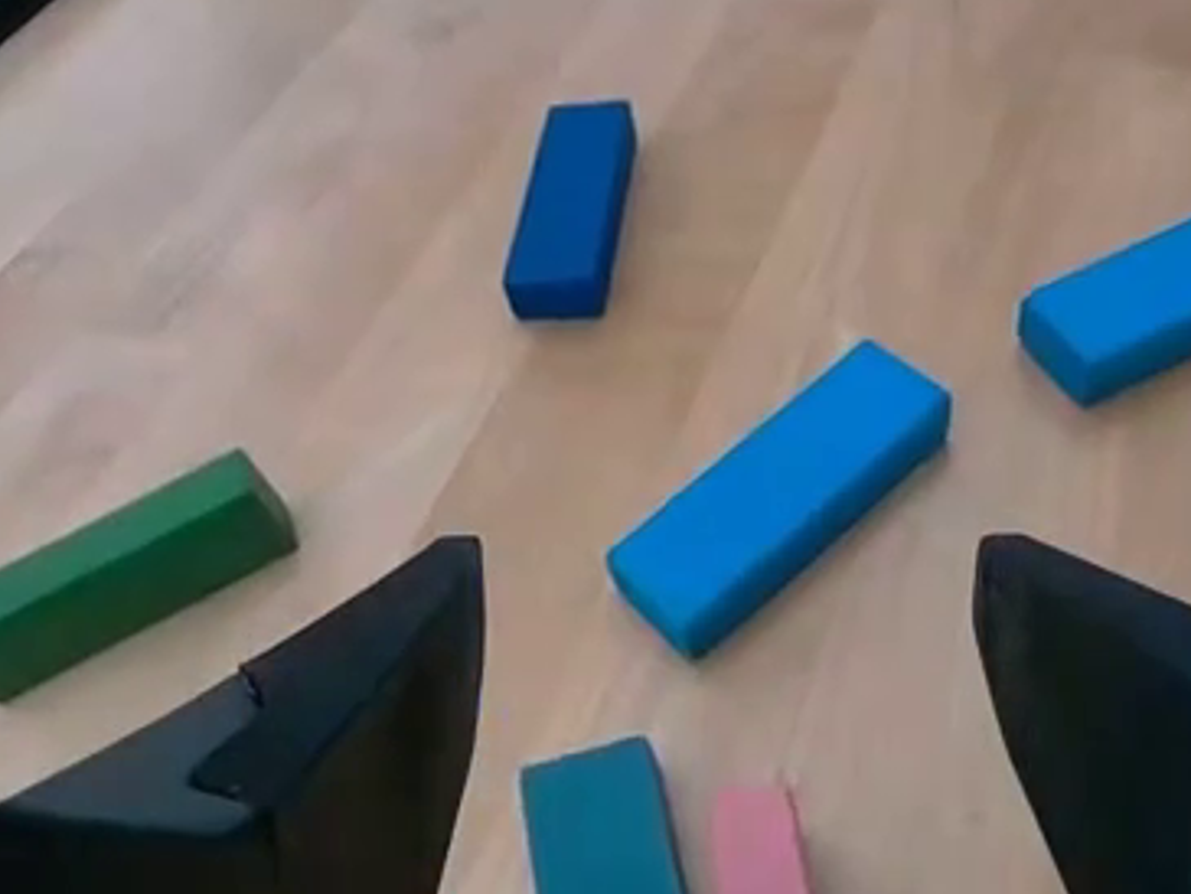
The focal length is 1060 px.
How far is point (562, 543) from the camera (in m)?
0.23
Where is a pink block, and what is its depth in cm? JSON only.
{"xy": [761, 879], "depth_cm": 15.9}
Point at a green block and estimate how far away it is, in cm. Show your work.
Position in the image: (86, 592)
Edge pixels: (79, 531), (130, 630)
Span in the image = √((130 - 79)² + (630 - 531)²) = 111 px
Physical span ≈ 2.5 cm
Depth = focal length · physical span / span in the image = 1060 · 2.5 / 111 = 23.9 cm
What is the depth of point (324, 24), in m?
0.39
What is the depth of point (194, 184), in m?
0.34
